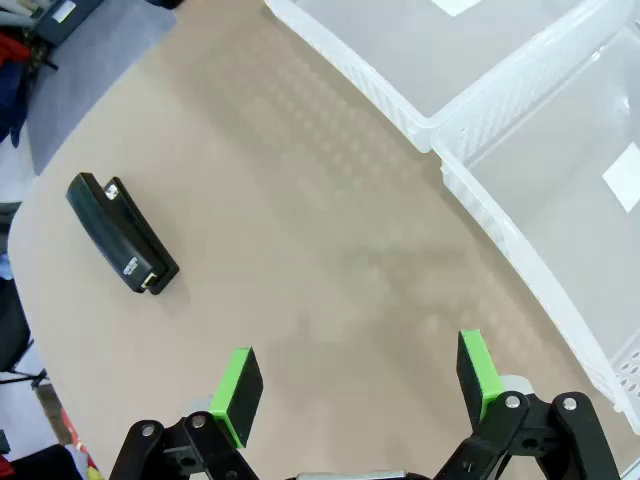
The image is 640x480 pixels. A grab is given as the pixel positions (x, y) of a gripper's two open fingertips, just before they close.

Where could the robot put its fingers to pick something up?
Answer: [[96, 257], [142, 194]]

